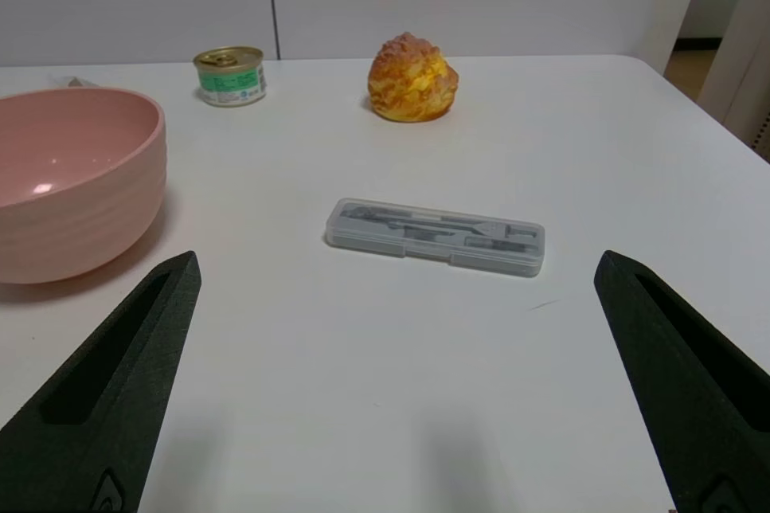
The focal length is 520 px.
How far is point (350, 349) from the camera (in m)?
0.256
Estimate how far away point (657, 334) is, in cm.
9.2
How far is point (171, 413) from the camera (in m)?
0.229
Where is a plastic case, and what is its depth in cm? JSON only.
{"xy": [435, 237], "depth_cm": 30.5}
